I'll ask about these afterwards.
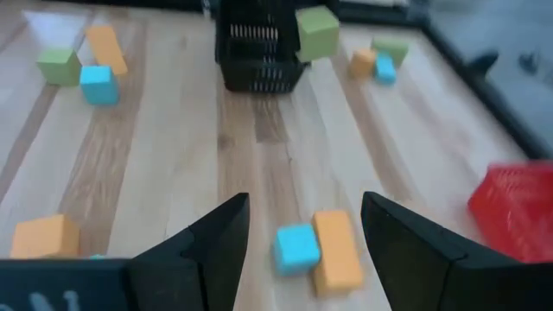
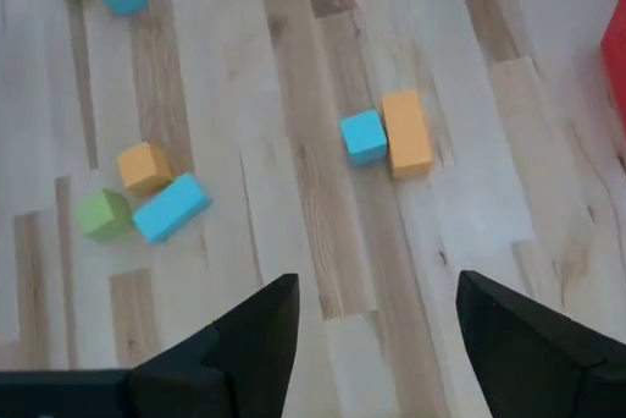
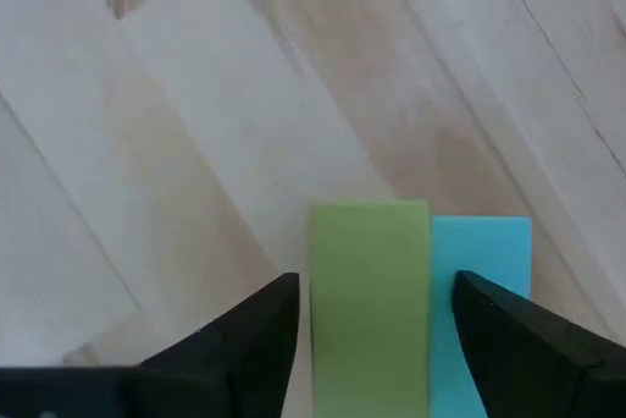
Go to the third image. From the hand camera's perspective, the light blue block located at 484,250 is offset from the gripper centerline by 12 millimetres up.
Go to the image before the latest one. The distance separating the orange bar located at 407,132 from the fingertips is 212 millimetres.
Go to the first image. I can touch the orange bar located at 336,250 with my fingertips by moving 34 millimetres to the right, 91 millimetres down and 86 millimetres forward.
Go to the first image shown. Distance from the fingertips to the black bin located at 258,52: 368 millimetres.
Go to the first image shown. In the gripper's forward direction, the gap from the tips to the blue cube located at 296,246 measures 84 millimetres.
